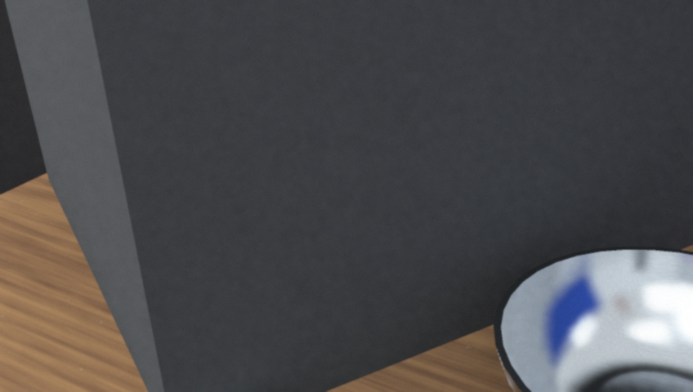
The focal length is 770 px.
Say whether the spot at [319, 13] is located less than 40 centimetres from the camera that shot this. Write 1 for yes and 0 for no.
1
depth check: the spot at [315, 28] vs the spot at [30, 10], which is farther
The spot at [30, 10]
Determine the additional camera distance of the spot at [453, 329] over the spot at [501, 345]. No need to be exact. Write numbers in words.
Seven centimetres
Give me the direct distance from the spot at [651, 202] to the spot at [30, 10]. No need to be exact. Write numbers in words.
Thirty-two centimetres
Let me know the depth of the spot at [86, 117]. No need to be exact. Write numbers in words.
Twenty-nine centimetres
